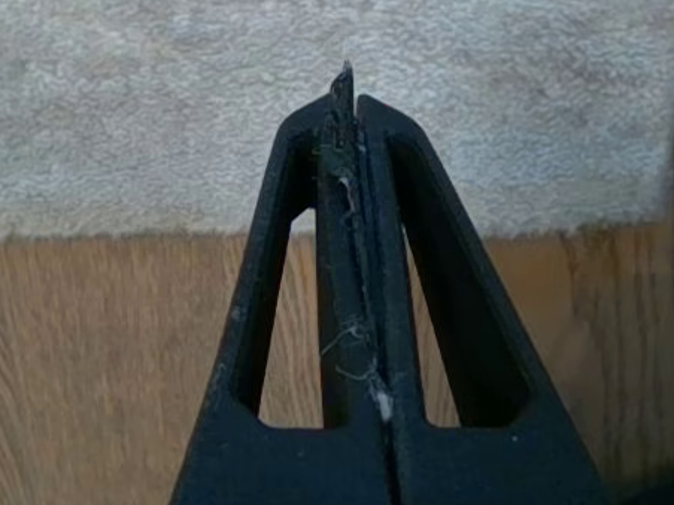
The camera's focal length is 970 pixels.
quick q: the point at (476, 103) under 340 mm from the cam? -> No.
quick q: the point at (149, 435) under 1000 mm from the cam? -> Yes.
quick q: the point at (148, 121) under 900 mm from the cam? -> Yes.
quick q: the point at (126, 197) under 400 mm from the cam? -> No.
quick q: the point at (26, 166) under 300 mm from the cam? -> No.
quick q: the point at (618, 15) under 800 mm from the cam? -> Yes.
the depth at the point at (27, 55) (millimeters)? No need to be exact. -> 459
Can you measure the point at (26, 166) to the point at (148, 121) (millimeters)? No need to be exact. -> 70
